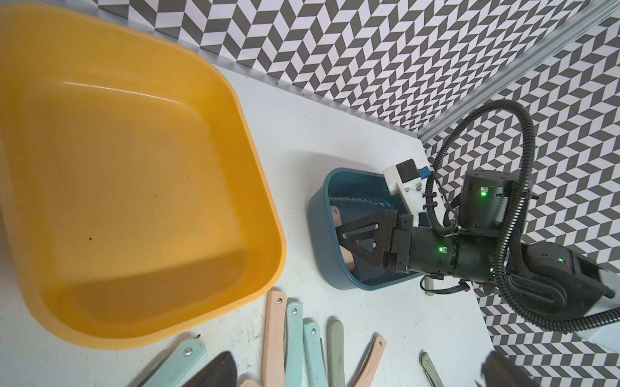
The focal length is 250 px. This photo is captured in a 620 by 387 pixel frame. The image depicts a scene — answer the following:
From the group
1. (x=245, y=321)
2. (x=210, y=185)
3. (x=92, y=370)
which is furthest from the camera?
(x=210, y=185)

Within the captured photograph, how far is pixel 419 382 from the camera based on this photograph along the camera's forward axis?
1.223ft

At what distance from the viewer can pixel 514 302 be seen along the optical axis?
22.8 cm

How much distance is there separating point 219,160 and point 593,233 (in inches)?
29.36

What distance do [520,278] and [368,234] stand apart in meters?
0.170

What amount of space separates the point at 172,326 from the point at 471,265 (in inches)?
11.78

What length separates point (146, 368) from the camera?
0.219m

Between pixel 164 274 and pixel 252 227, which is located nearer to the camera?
pixel 164 274

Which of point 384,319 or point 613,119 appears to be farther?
point 613,119

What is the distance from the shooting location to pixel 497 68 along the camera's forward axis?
0.574 metres

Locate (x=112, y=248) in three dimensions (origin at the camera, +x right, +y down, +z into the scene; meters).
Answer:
(-0.167, 0.046, 0.238)

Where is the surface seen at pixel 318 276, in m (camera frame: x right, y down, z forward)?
(0.014, 0.111, 0.346)

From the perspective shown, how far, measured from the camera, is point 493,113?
24.29 inches

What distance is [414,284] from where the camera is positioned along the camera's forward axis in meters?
0.463

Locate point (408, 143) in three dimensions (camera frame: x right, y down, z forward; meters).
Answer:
(0.270, -0.125, 0.658)

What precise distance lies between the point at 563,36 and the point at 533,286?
580mm

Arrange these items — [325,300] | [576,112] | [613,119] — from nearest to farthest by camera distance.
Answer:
[325,300], [613,119], [576,112]

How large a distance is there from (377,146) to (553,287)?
0.406 m

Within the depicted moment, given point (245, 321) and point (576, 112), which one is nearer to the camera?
point (245, 321)

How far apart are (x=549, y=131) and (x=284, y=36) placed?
0.612 m

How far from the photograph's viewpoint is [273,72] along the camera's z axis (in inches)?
18.09

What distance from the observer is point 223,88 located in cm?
29.6

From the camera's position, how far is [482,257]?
0.263m
